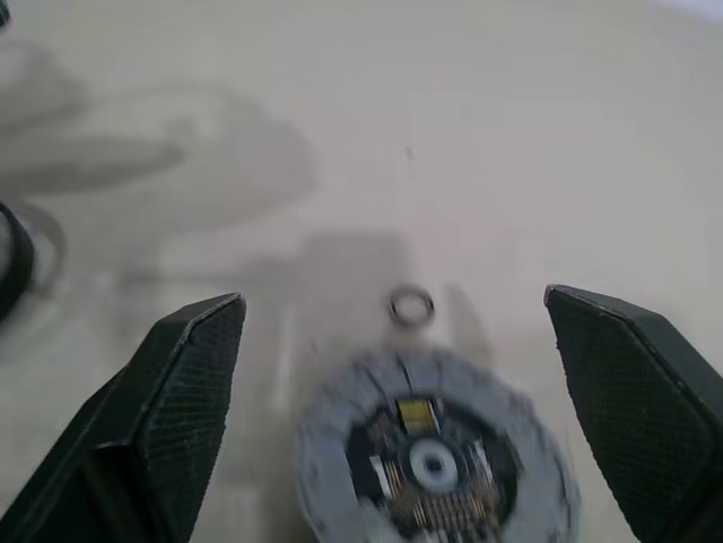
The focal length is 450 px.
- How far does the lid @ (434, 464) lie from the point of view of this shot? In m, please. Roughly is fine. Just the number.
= 0.13
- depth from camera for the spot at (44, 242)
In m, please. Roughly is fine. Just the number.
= 0.20
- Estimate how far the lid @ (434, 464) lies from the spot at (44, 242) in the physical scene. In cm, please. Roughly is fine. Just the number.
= 19
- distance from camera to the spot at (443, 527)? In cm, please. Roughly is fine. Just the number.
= 12
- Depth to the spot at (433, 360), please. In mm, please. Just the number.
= 156
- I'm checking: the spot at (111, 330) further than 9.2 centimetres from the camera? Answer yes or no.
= Yes.
